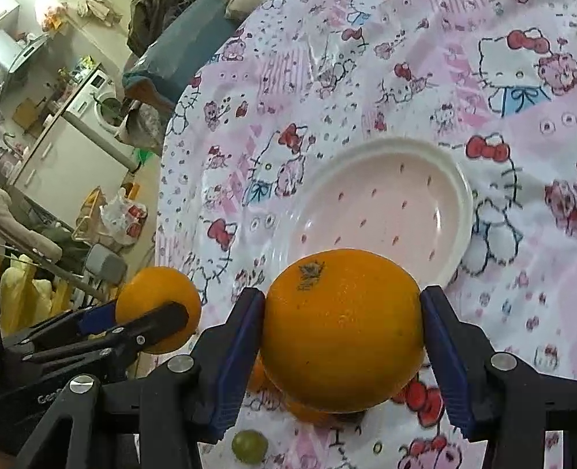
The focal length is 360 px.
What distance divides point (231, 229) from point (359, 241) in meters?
0.18

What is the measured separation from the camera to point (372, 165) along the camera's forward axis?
34.8 centimetres

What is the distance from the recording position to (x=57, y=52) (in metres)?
2.38

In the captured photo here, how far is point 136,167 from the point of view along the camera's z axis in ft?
8.95

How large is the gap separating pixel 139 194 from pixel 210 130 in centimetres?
203.2

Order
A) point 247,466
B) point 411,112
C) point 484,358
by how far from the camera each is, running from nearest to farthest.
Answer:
point 484,358 → point 247,466 → point 411,112

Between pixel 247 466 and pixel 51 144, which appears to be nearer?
pixel 247 466

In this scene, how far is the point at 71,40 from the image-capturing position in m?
2.32

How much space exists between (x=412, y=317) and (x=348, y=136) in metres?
0.32

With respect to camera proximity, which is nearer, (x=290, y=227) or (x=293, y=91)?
(x=290, y=227)

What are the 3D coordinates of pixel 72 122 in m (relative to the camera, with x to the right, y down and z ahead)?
(-1.696, -0.799, 2.278)

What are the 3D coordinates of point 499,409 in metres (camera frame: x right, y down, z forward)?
(0.042, 0.038, 0.058)

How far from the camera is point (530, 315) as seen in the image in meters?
0.19

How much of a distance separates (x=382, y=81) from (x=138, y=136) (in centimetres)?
75.1

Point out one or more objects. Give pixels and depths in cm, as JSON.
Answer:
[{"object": "plate", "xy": [385, 212], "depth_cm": 32.7}]

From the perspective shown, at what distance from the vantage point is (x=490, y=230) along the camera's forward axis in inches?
9.38

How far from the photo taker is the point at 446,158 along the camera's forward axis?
0.28 meters

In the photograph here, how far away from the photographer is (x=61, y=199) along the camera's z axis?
2160mm
